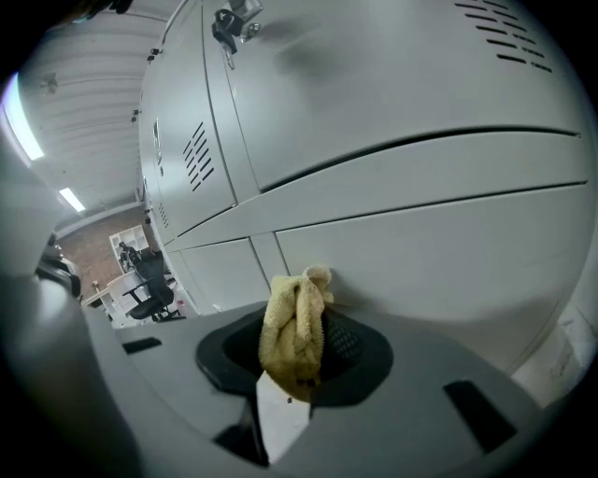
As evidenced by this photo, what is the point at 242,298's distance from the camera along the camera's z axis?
0.18 m

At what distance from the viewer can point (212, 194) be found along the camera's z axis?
12.7 centimetres

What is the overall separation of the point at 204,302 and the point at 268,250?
36.8 cm

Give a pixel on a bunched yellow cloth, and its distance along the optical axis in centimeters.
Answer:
[293,330], 8.1 centimeters

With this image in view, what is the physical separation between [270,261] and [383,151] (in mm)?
109

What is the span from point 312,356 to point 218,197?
0.515 ft

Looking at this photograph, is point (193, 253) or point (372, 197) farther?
point (193, 253)

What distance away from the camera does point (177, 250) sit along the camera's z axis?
0.29 m

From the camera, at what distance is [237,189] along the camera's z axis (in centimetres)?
10.6

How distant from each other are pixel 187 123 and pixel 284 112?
0.15m

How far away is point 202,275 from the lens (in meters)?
0.24

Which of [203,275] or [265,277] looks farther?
[203,275]

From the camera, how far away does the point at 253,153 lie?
0.287 feet

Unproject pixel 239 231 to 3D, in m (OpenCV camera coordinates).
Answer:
(-0.055, -0.004, 0.124)

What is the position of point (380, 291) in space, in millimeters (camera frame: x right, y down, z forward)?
(52, 36, 79)

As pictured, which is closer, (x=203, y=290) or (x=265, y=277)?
(x=265, y=277)

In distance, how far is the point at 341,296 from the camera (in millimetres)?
99

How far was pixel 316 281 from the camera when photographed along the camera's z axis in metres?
0.11
